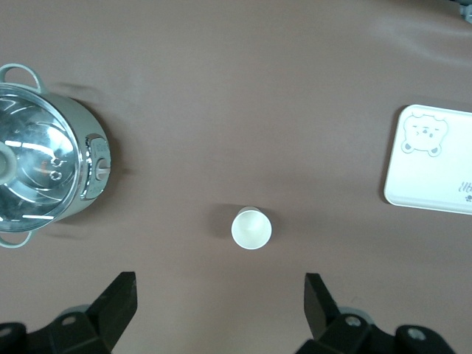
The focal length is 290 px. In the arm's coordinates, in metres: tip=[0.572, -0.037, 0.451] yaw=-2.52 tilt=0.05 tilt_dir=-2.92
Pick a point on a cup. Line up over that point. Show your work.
Cup: pixel (251, 228)
Going straight down, the gripper lands at: (223, 186)
Error right in the image ≈ 0.054 m
Error up in the image ≈ -0.074 m
Image right, in the arm's axes = (cos(yaw), sin(yaw)) = (cos(-2.52), sin(-2.52)) = (-0.813, -0.582)
Image up, in the arm's axes = (-sin(yaw), cos(yaw)) = (0.582, -0.813)
Move = error right · image right + error up · image up = 0.054 · (-0.813, -0.582) + (-0.074) · (0.582, -0.813) = (-0.087, 0.029) m
Goal = tip + move = (0.572, -0.037) + (-0.087, 0.029) = (0.485, -0.008) m
Length of the move = √((-0.087)² + 0.029²) = 0.092 m
Lined up already (within 0.02 m)? 0.092 ≥ 0.02, so no
